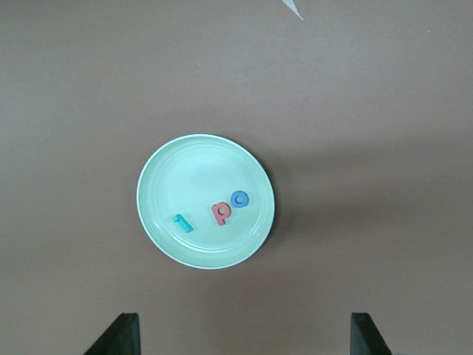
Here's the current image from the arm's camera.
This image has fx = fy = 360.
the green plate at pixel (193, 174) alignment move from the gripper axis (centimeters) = 10 to the left; 5 up
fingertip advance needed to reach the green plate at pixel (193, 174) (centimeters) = 36
